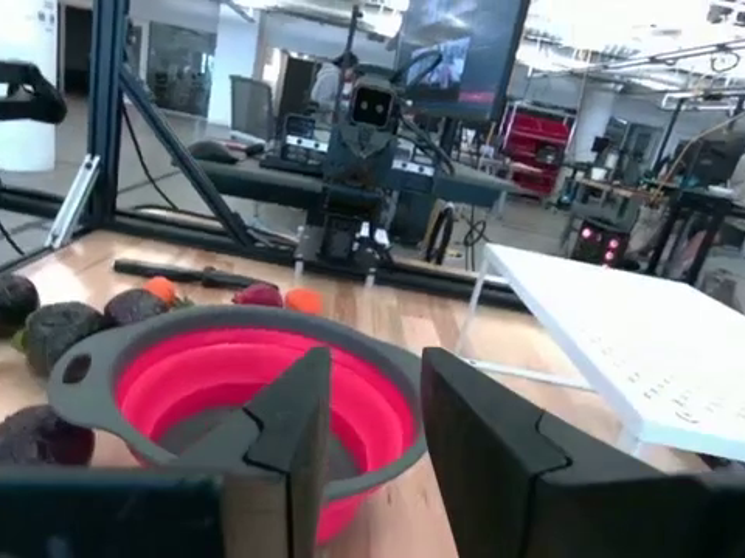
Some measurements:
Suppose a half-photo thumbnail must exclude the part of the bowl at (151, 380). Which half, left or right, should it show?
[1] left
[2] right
[2]

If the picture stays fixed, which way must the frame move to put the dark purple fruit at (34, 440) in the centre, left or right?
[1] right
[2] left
[2]

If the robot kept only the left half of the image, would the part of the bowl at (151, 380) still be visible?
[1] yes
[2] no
[1]

